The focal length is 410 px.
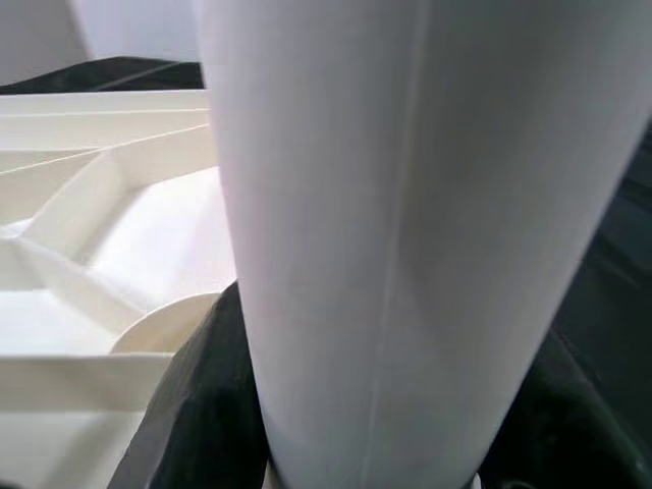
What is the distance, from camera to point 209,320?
6.6 cm

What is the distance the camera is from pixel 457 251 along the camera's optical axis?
0.049m

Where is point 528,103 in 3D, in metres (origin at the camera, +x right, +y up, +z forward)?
(0.020, 0.014, 0.040)

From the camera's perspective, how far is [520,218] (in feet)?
0.155

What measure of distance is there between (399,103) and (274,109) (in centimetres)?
1.4

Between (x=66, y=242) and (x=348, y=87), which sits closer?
(x=348, y=87)

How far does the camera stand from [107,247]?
246 mm

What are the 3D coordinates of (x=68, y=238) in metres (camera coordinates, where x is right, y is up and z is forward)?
(-0.153, 0.001, 0.246)

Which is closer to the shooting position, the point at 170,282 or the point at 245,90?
the point at 245,90

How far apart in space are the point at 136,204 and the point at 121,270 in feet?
0.276

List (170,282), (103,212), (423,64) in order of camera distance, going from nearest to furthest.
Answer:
(423,64), (170,282), (103,212)

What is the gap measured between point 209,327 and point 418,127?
0.142ft

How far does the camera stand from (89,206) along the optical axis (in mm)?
271

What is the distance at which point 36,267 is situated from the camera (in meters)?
0.219

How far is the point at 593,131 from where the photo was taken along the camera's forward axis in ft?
0.139

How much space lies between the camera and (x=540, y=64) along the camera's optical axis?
0.038 meters

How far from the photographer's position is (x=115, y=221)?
0.892ft

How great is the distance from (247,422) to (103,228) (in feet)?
0.808

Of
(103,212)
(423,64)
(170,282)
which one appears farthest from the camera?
(103,212)

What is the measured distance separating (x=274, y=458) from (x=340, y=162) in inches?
1.82

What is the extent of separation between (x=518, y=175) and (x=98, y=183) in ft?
0.982

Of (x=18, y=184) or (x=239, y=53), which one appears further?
(x=18, y=184)

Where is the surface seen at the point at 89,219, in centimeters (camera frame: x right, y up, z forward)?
(-15.2, 1.4, 26.6)
